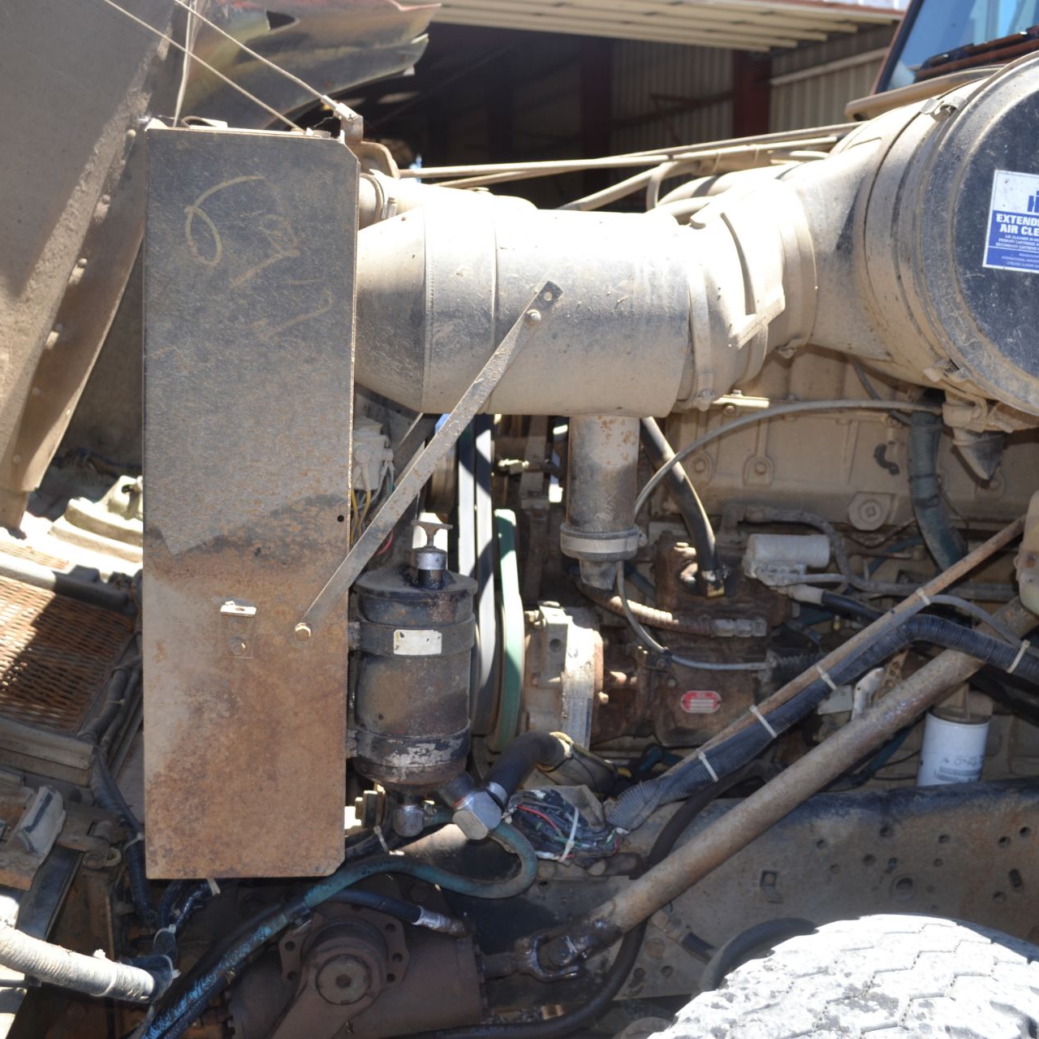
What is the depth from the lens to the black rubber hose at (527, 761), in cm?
221.7
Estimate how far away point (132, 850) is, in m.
2.078
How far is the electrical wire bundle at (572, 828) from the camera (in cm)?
222.3
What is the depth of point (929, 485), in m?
2.492
